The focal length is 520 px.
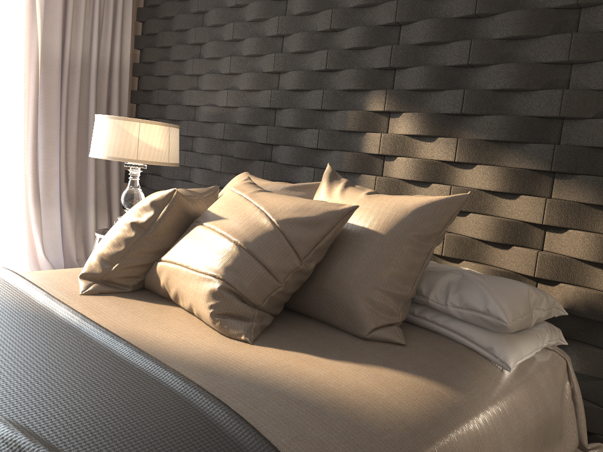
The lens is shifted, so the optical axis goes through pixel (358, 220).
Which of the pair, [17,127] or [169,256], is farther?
[17,127]

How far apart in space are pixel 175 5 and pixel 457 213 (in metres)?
2.81

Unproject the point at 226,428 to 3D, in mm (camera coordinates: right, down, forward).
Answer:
(-240, 377, 938)

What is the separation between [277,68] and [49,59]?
5.67ft

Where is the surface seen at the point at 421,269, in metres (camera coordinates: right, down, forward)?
(0.20, 0.15, 1.65)

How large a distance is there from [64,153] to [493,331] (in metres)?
3.23

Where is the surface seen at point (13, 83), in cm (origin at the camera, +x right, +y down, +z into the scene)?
(-217, -87, 327)

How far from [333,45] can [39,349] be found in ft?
6.49

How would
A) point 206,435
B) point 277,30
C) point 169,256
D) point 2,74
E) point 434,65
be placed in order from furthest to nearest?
point 2,74 > point 277,30 > point 434,65 > point 169,256 > point 206,435

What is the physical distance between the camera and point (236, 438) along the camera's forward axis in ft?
3.01

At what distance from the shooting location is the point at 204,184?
328 cm

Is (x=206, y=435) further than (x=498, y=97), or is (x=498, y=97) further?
(x=498, y=97)

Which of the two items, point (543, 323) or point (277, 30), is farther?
point (277, 30)

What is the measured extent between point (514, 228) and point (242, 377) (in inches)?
48.9

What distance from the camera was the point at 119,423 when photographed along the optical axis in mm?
905

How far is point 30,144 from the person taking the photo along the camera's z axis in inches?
132

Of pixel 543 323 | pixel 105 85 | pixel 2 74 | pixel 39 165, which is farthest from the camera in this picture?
pixel 105 85

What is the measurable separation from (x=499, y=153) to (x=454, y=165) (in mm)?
205

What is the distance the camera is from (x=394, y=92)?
7.71 ft

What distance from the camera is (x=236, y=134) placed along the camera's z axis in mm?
3101

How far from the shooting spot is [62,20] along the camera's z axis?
3542 mm

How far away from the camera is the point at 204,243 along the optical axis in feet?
5.09

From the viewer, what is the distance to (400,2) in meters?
2.32
